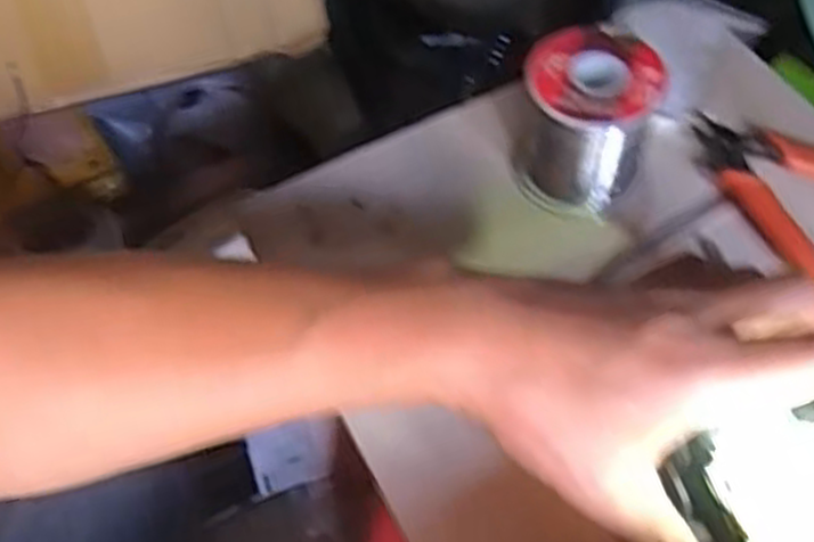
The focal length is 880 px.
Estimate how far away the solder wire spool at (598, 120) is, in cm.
43.0
